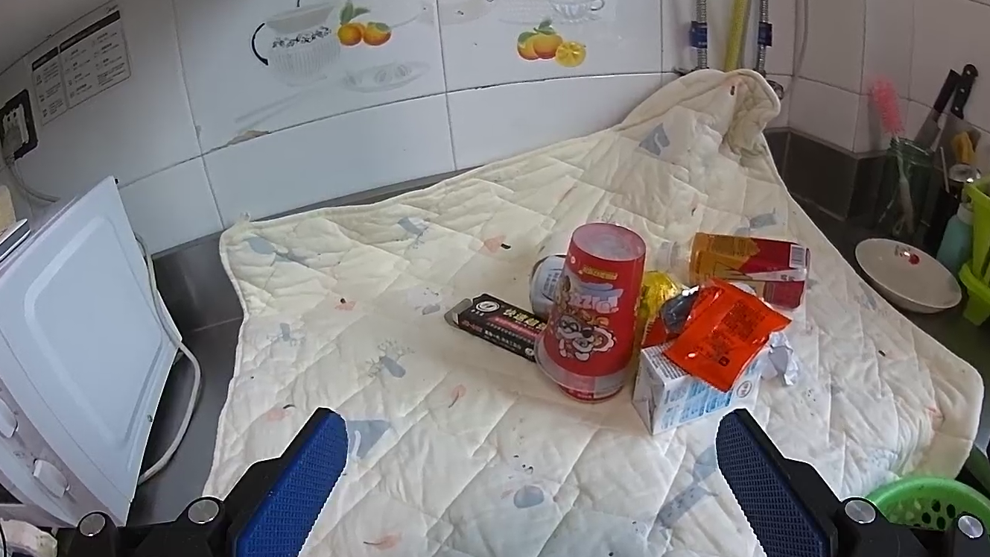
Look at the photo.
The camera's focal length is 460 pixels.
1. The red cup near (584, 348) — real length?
~146 millimetres.
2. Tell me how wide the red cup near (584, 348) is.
~62 millimetres.
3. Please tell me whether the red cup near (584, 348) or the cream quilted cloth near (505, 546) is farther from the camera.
The red cup.
